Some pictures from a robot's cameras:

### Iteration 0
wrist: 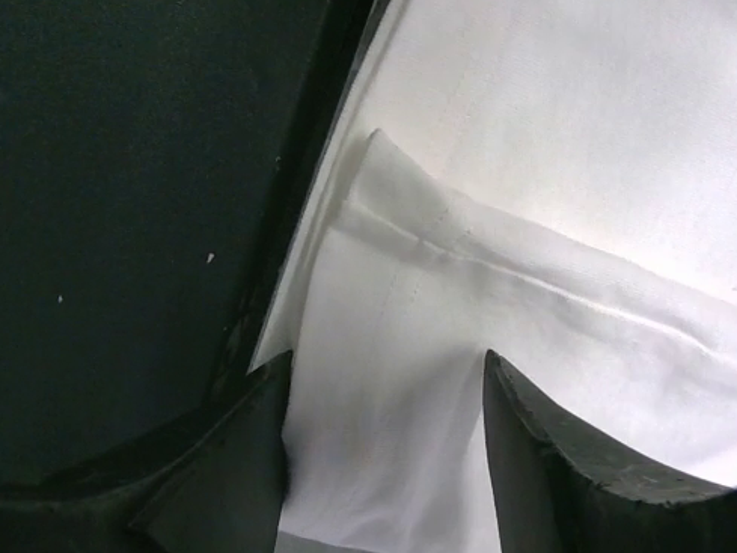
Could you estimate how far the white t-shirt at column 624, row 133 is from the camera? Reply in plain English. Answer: Seen from the camera, the white t-shirt at column 624, row 133 lies at a depth of 13.6 centimetres.
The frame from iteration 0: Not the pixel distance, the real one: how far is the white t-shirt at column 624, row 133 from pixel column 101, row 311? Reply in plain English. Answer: The real-world distance between the white t-shirt at column 624, row 133 and pixel column 101, row 311 is approximately 13.0 centimetres.

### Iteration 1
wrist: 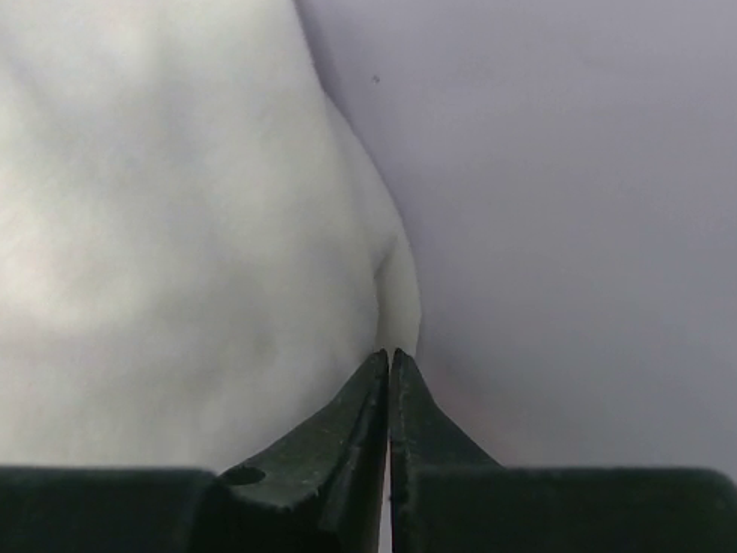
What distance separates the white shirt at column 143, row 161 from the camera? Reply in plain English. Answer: The range from the camera to the white shirt at column 143, row 161 is 12.0 centimetres.

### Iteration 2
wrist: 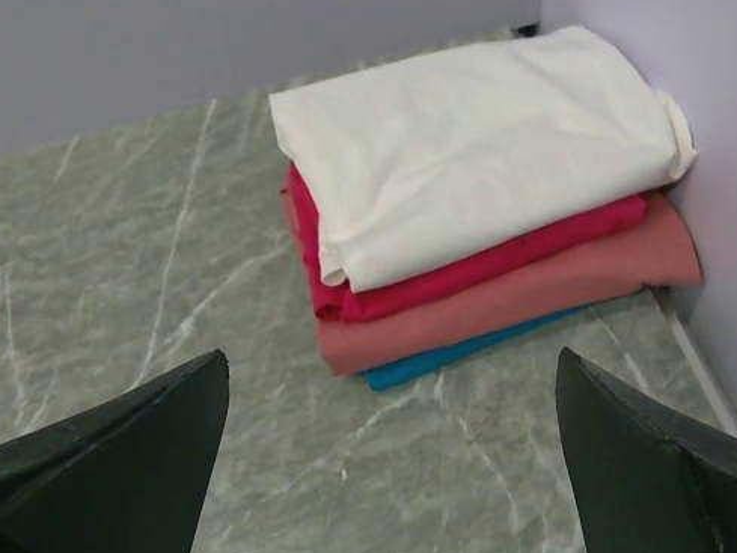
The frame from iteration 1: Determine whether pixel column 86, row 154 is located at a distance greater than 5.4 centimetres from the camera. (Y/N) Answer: Y
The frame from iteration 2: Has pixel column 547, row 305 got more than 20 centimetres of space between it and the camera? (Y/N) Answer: Y
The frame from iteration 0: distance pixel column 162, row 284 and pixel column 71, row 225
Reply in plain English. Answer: A straight line from pixel column 162, row 284 to pixel column 71, row 225 would be 2.3 centimetres long.
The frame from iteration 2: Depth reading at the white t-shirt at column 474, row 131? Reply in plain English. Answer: The distance from the camera to the white t-shirt at column 474, row 131 is 44.9 centimetres.
